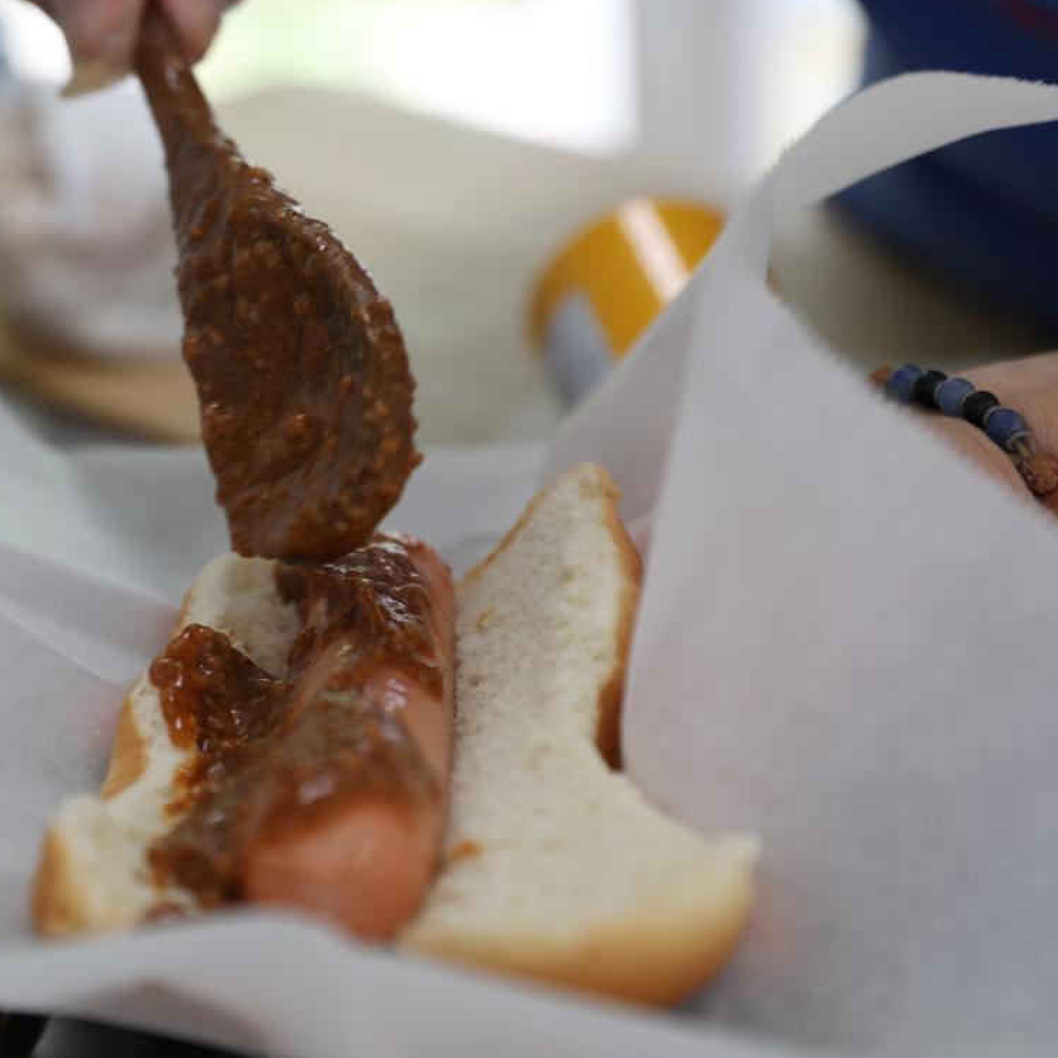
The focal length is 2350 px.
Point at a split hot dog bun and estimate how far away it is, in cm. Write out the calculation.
Position in the image: (511, 779)
Edge pixels: (111, 762), (750, 841)
Apparent span = √((750 - 111)² + (841 - 762)²) = 644 px
Real span ≈ 9.8 cm
Distance = focal length × real span / apparent span = 2350 × 9.8 / 644 = 35.8 cm
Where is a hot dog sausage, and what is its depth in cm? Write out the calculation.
Position in the image: (321, 745)
Edge pixels: (264, 901), (398, 539)
Apparent span = √((398 - 264)² + (901 - 539)²) = 386 px
Real span ≈ 5.9 cm
Distance = focal length × real span / apparent span = 2350 × 5.9 / 386 = 35.9 cm
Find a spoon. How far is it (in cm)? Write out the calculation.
Position in the image: (277, 340)
Edge pixels: (153, 10), (350, 549)
Apparent span = √((350 - 153)² + (549 - 10)²) = 574 px
Real span ≈ 9.6 cm
Distance = focal length × real span / apparent span = 2350 × 9.6 / 574 = 39.3 cm
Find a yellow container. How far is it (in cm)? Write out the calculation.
Position in the image: (615, 285)
Edge pixels: (546, 362), (690, 201)
Apparent span = √((690 - 546)² + (362 - 201)²) = 216 px
Real span ≈ 5.0 cm
Distance = focal length × real span / apparent span = 2350 × 5.0 / 216 = 54.4 cm
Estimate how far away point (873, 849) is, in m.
0.339
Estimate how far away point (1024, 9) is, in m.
0.490
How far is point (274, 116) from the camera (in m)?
0.766
